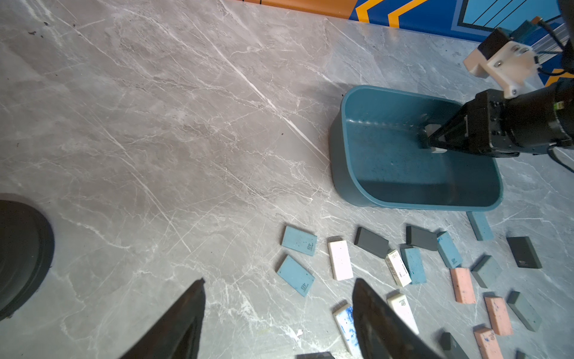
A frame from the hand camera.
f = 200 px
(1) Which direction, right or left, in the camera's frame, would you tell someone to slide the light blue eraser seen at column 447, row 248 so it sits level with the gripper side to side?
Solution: left
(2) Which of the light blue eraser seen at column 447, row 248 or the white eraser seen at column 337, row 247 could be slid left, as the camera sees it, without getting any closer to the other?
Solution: the white eraser
